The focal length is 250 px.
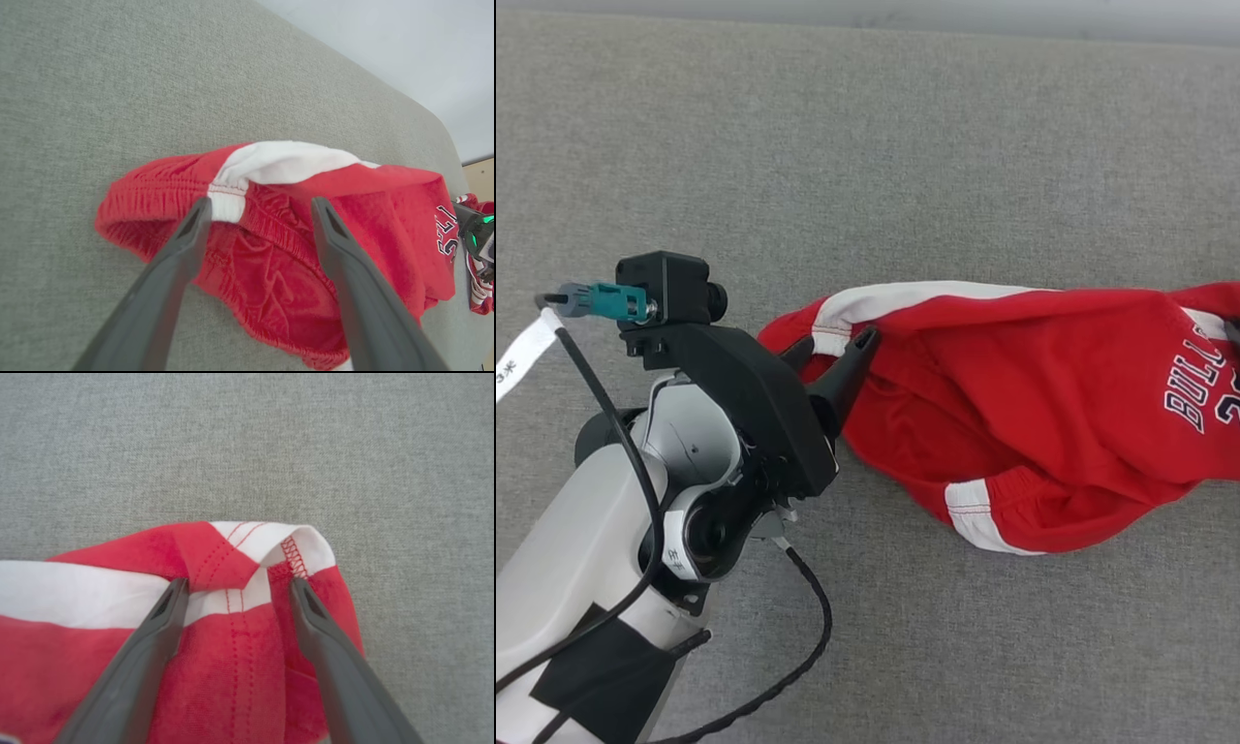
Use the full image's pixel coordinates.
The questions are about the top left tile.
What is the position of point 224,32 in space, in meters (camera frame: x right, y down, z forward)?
(-0.018, -0.121, 0.192)

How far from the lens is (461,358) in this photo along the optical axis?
285 millimetres

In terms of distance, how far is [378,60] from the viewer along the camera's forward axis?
50.1 centimetres

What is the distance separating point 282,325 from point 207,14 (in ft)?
0.724

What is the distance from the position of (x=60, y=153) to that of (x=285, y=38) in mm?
217

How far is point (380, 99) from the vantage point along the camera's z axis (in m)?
0.324

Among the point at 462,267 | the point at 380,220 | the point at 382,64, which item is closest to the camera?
the point at 380,220

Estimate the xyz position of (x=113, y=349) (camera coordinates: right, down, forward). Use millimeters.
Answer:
(-28, 35, 54)

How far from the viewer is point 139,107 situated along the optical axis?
0.447 ft

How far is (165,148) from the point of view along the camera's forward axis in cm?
13.8

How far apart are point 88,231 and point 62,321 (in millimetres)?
35

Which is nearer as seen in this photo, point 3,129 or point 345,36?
point 3,129

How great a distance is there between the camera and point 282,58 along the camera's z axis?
0.734 ft

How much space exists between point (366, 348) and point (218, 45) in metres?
0.195

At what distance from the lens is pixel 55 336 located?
0.097 meters

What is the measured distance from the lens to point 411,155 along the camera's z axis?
0.318 meters

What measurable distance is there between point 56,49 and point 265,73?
137mm

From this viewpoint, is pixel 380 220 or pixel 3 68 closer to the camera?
pixel 3 68

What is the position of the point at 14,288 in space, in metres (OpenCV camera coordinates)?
(-0.087, 0.039, 0.094)

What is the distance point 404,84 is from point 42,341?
731 millimetres

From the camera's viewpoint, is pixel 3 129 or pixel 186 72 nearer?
pixel 3 129

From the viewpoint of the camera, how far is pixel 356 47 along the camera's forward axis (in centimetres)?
46.9

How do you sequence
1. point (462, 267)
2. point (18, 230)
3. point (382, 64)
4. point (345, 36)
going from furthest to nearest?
point (382, 64) → point (345, 36) → point (462, 267) → point (18, 230)
